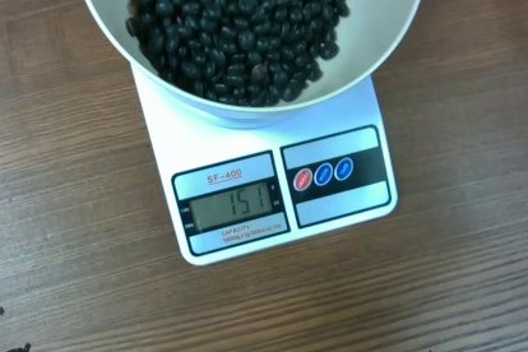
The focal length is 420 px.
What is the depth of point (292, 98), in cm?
24.4
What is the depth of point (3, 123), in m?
0.28
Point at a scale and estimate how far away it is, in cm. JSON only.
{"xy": [271, 184], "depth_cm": 27.2}
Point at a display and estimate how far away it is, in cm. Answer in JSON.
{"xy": [231, 207], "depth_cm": 27.1}
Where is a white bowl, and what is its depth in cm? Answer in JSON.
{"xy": [373, 28], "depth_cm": 21.9}
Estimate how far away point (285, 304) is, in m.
0.29
